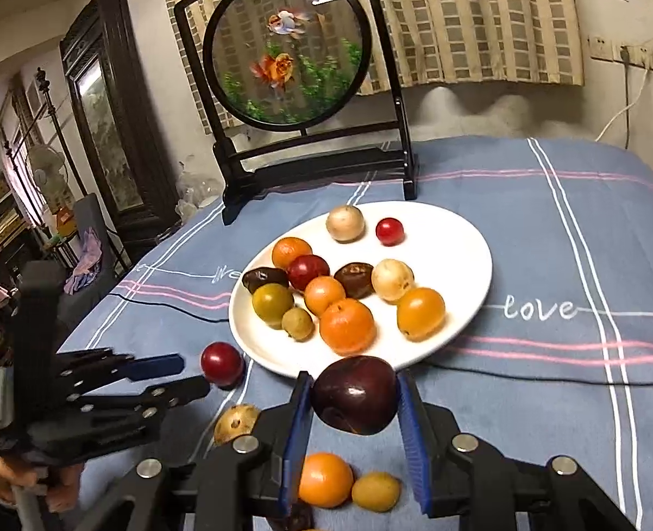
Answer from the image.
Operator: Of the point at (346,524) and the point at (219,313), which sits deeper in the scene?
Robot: the point at (219,313)
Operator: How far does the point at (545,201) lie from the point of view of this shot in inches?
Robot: 13.9 inches
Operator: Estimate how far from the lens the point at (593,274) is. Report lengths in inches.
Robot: 9.4 inches
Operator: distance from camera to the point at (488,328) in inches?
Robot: 9.6 inches
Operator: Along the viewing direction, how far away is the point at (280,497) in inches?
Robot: 2.3 inches
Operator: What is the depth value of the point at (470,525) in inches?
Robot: 1.7 inches
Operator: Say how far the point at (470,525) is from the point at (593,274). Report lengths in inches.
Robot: 11.8 inches
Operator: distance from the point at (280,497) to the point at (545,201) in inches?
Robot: 17.0 inches
